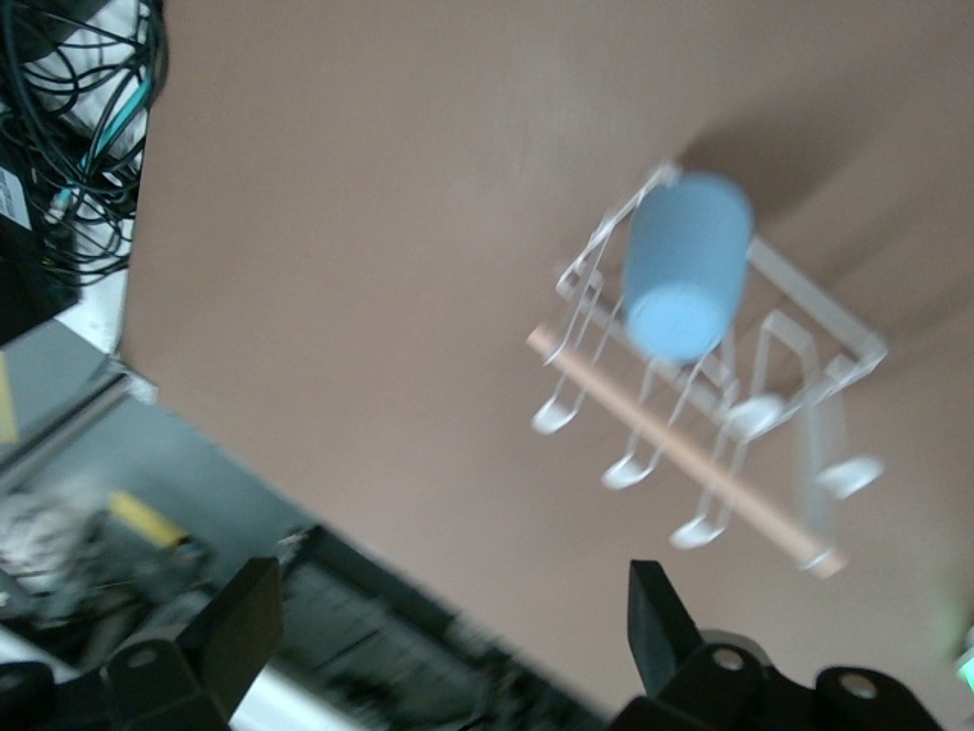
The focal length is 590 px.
what sideways move puts the gripper in line with the cup holder at (712, 399), in inches? It's 8.4 inches to the right.
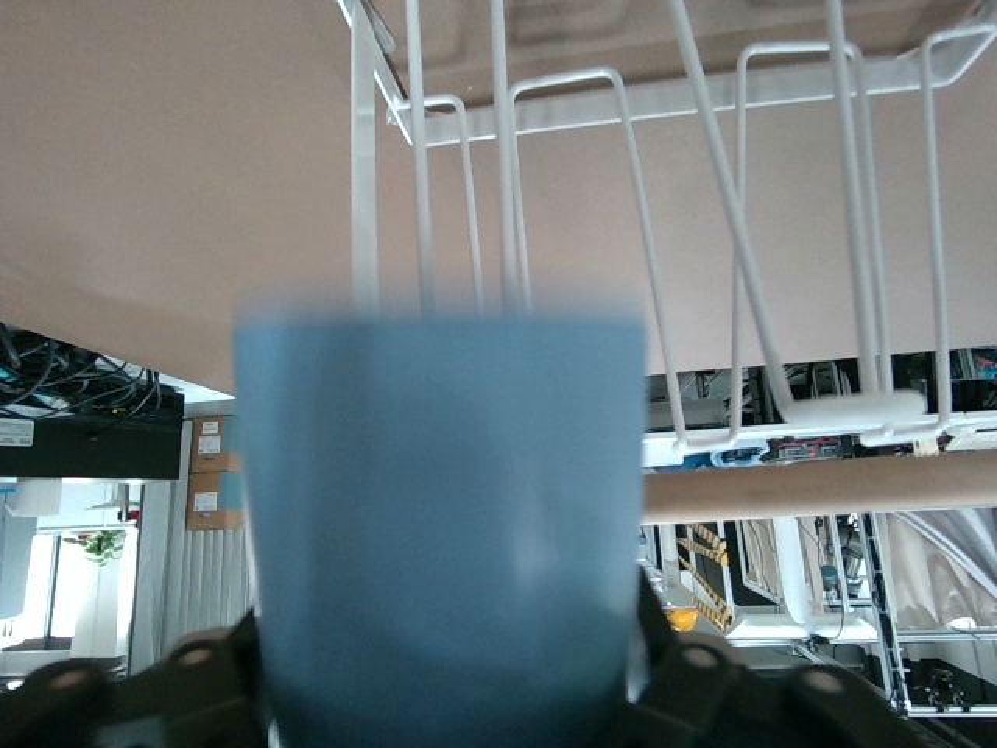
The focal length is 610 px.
what sideways move puts the gripper in line with the cup holder at (809, 413), in inches? It's 2.9 inches to the right.
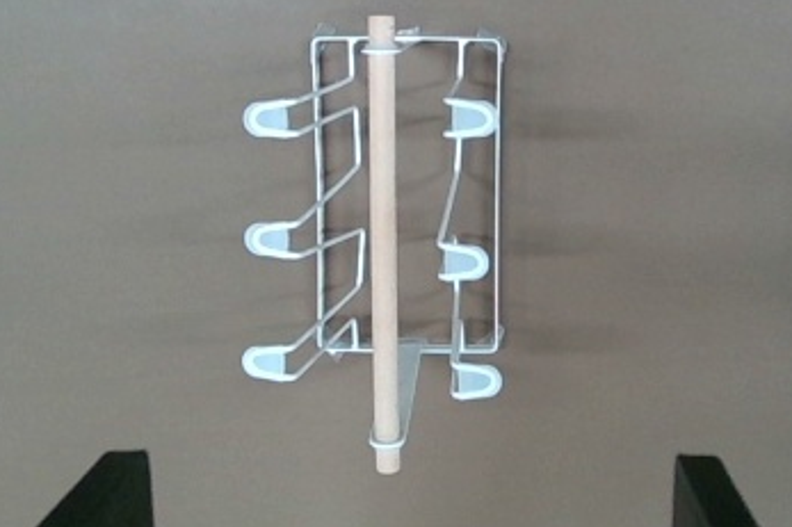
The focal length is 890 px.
what sideways move puts the gripper in line with the holder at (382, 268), in inches? It's 1.4 inches to the left.
